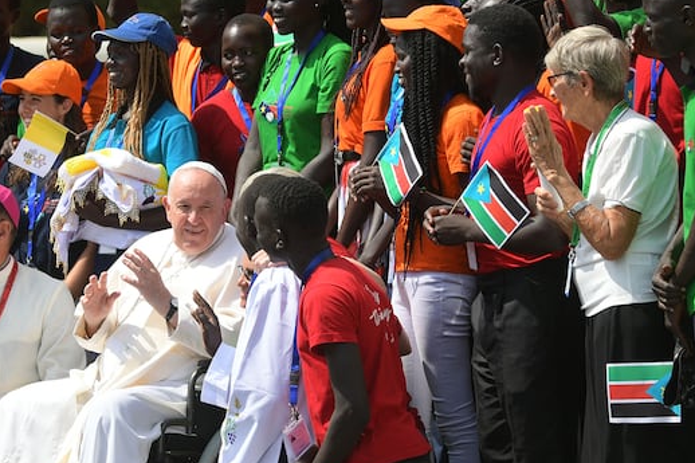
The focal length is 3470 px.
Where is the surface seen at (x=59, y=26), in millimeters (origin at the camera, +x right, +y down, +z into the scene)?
(-1670, -1191, 20121)

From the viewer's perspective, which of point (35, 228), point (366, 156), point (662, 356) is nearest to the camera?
point (662, 356)

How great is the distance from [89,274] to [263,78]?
1.33 meters

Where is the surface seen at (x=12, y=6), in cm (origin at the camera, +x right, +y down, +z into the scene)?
(-205, -138, 2127)

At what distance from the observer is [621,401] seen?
12735 mm

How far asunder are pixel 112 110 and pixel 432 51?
3.72 m

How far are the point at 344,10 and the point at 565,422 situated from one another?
13.3 feet

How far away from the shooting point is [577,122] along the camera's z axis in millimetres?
13348

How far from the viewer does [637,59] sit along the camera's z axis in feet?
47.6

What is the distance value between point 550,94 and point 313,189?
1.78 m

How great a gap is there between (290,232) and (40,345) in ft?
13.2

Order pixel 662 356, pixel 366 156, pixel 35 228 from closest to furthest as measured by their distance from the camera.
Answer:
1. pixel 662 356
2. pixel 366 156
3. pixel 35 228

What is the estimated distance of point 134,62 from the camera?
58.4ft

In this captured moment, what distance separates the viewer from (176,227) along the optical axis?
643 inches

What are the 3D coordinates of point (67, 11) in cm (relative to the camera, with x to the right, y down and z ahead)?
(-162, -127, 2009)

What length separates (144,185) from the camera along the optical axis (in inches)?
678

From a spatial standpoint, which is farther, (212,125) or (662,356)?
(212,125)

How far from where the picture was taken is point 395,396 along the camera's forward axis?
42.4ft

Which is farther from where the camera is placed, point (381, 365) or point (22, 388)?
point (22, 388)

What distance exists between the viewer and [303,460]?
1310cm

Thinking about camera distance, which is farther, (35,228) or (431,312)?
(35,228)

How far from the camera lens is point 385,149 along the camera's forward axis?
14.4 meters

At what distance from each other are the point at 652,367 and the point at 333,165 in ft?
12.7
